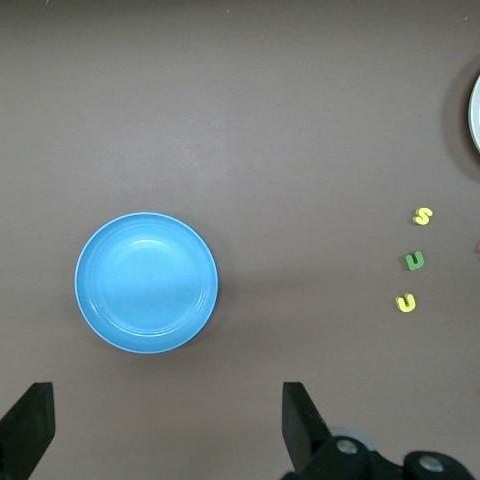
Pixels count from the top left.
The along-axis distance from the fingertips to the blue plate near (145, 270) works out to 38.8 centimetres.
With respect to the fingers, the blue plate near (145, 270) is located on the left.
